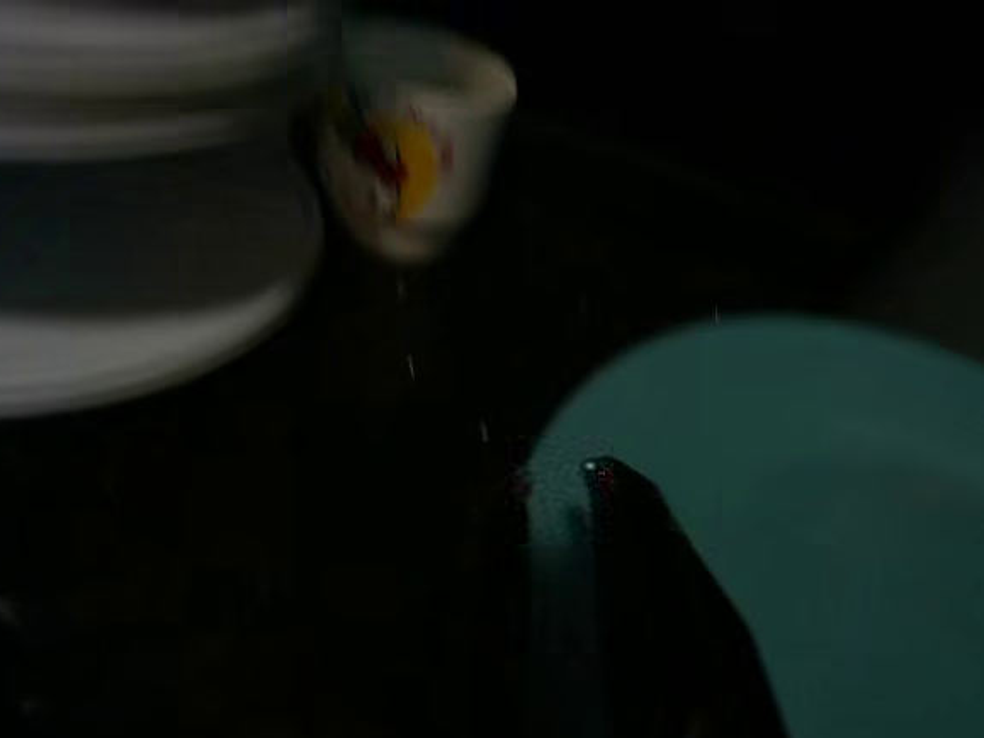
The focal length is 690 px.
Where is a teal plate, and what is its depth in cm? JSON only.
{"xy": [850, 471], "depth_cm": 17.2}
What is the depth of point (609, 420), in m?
0.147
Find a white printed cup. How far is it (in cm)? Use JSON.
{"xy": [415, 114], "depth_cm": 28.1}
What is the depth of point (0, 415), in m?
0.214
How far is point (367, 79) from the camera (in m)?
0.290
